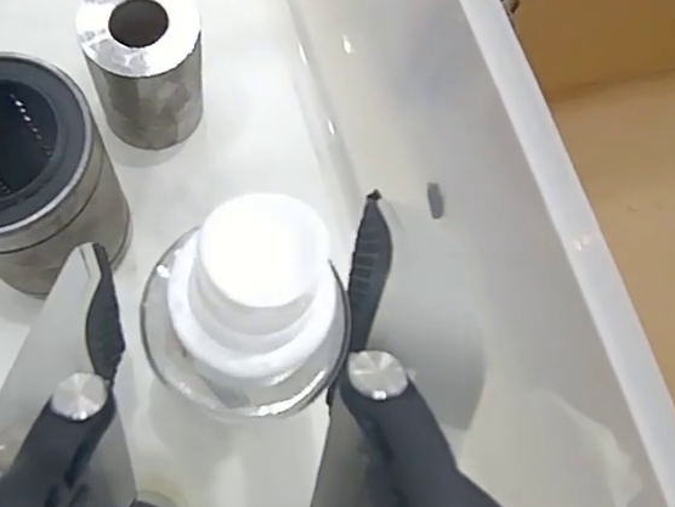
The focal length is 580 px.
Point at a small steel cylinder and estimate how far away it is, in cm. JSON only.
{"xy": [139, 23], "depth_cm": 18.2}
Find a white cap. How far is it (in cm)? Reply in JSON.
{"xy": [251, 291], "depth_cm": 9.0}
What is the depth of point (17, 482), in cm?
7.6
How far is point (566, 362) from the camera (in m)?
0.120
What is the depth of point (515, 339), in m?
0.138
